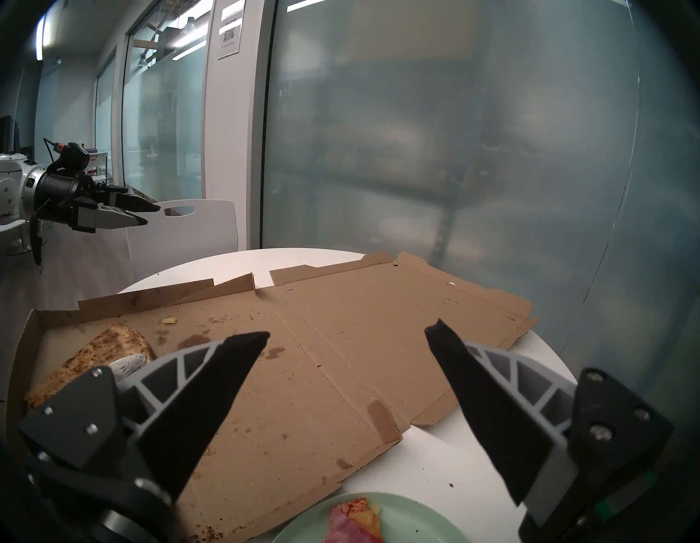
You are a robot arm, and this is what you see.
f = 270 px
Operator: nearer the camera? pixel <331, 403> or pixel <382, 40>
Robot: pixel <331, 403>
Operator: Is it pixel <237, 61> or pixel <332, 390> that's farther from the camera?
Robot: pixel <237, 61>
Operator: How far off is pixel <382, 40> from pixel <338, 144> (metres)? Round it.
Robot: 0.39 meters
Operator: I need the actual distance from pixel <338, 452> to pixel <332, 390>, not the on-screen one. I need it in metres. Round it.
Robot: 0.09 meters
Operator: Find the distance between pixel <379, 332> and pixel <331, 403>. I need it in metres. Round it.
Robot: 0.18 meters
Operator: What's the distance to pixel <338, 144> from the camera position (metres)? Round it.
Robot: 1.01 meters
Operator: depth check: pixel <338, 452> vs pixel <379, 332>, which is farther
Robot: pixel <379, 332>
